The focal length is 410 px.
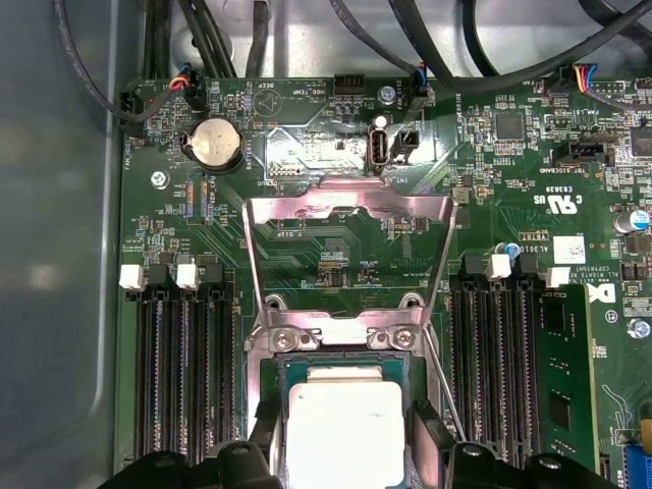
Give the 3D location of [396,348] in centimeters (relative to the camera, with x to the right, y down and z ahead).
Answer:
(2.8, 3.9, 15.6)

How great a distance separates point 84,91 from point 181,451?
140 millimetres

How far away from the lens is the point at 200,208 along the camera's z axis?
16.6 centimetres

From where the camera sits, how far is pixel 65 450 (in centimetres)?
13.2

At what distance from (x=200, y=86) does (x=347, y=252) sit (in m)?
0.09

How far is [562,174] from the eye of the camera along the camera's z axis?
169 mm

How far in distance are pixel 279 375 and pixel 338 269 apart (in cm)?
4.7

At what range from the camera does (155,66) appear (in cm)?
18.6

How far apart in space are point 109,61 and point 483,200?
163 millimetres

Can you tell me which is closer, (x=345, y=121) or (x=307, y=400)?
(x=307, y=400)

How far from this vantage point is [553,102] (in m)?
0.17

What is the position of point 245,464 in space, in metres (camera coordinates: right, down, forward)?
(-0.019, 0.051, 0.095)

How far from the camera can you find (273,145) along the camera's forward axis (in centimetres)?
16.8

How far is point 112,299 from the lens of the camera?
6.24 inches

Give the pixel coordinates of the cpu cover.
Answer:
(345, 194)

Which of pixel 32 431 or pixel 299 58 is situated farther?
pixel 299 58

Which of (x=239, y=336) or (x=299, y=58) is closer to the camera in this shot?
(x=239, y=336)

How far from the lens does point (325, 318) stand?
6.15 inches
